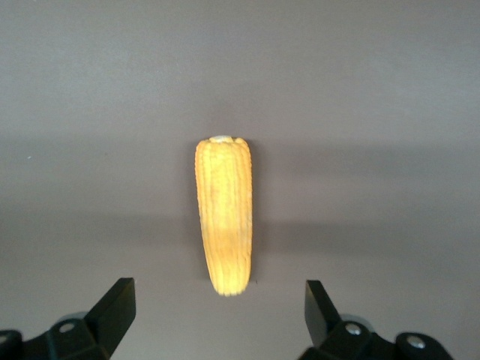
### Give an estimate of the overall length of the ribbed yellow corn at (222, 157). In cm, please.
About 15.5 cm.

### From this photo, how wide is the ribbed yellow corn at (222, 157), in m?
Something like 0.047 m.

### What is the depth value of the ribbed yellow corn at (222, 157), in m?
Approximately 0.248 m.

